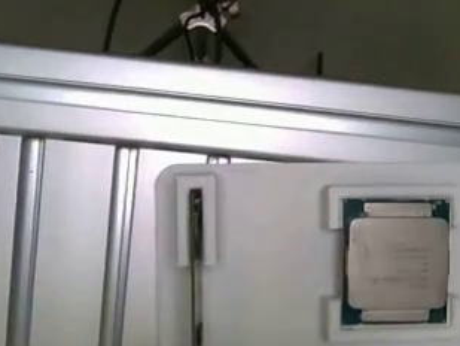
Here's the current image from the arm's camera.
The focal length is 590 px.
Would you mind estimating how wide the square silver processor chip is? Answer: 4.2 cm
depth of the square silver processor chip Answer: 23.9 cm
